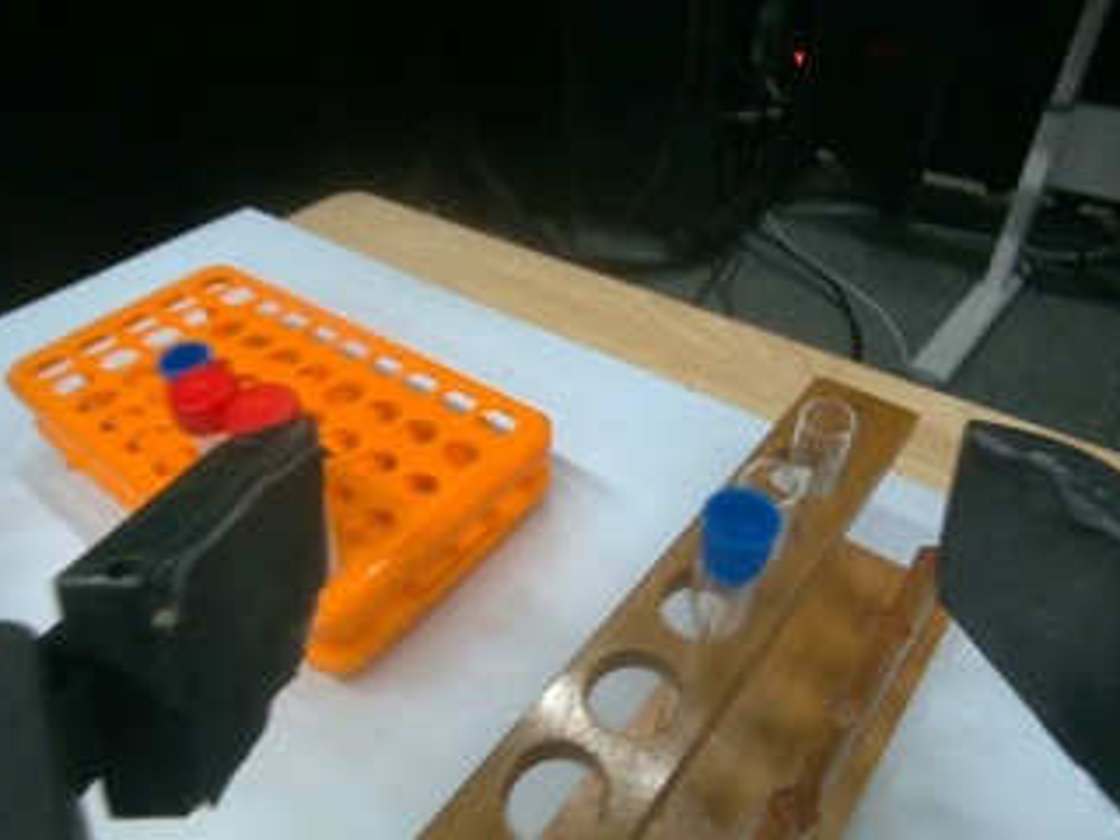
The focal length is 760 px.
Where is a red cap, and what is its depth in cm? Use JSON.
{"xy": [204, 386], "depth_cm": 21.7}
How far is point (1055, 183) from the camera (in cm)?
140.1
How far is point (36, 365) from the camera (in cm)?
35.7
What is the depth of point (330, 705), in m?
0.268
